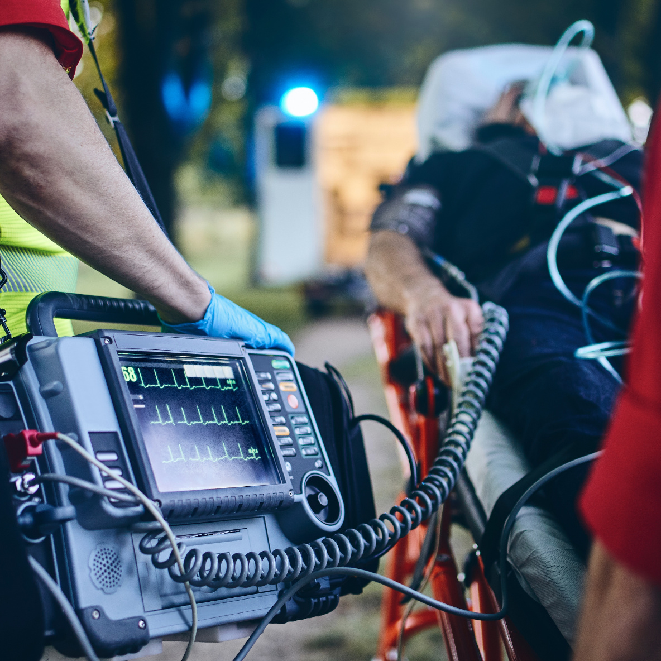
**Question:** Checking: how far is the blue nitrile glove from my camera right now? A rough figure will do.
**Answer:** about 98 centimetres

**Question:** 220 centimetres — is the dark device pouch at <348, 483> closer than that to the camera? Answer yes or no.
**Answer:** yes

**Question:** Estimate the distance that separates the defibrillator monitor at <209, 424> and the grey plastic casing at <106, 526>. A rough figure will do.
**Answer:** about 14 centimetres

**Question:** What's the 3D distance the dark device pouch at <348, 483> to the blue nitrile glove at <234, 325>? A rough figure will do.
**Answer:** about 20 centimetres

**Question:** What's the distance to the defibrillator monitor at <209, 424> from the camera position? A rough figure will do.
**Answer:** about 87 centimetres

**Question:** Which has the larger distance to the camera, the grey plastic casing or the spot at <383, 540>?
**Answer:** the spot at <383, 540>

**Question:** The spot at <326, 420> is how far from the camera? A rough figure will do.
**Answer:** about 97 centimetres

